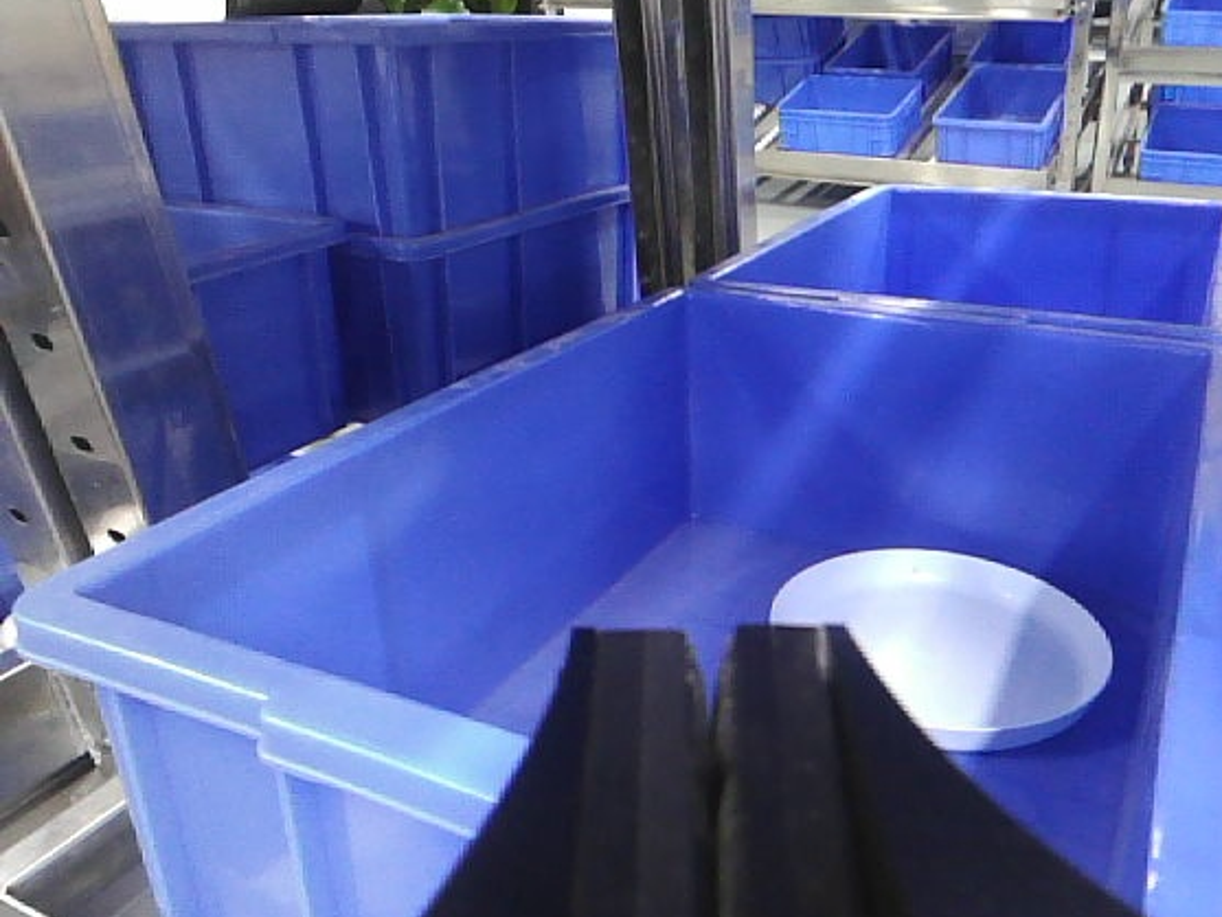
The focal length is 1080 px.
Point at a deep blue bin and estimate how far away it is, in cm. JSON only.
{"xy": [387, 123], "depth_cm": 77.0}
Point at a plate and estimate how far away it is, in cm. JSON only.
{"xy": [992, 659], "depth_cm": 56.9}
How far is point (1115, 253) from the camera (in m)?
0.991
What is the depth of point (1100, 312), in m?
1.014
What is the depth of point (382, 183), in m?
0.797
